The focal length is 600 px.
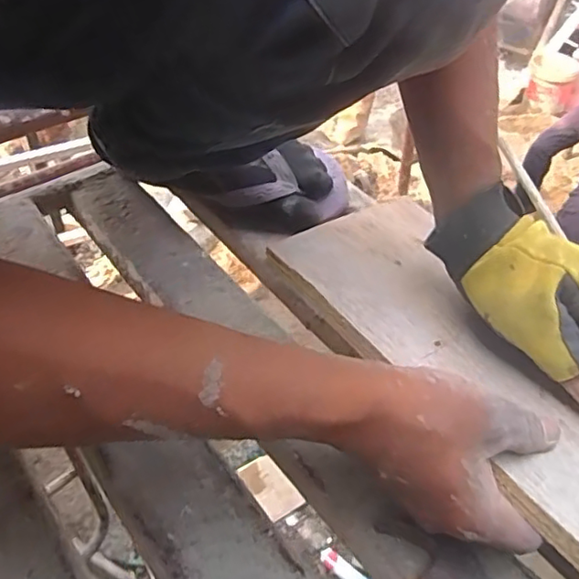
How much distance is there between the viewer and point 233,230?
0.577 m

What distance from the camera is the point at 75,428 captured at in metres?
0.267

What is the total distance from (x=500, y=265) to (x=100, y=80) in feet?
0.951

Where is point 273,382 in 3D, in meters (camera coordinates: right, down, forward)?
(-0.007, 0.043, 0.289)

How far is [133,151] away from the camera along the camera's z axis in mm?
487

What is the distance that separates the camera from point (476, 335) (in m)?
0.397

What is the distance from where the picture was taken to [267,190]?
0.566 meters

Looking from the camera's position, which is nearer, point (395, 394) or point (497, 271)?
point (395, 394)

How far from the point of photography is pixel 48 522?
15.24 inches

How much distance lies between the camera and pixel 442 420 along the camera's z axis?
29.5 centimetres

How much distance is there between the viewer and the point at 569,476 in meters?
0.327

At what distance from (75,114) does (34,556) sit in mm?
536

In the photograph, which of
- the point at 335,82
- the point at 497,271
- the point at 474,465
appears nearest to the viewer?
the point at 335,82

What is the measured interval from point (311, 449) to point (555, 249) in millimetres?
206

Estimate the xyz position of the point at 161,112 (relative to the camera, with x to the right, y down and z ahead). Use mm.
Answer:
(-83, -118, 392)

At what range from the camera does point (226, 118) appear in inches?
13.39

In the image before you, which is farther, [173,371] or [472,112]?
[472,112]

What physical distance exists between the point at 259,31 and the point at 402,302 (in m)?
0.217

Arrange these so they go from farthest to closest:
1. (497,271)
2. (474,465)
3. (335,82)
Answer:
(497,271), (474,465), (335,82)

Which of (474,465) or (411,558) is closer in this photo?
(474,465)

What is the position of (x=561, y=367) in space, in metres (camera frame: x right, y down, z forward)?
(0.158, 0.044, 0.340)

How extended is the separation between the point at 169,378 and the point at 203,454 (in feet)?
0.526

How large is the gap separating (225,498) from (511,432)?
19.0 cm
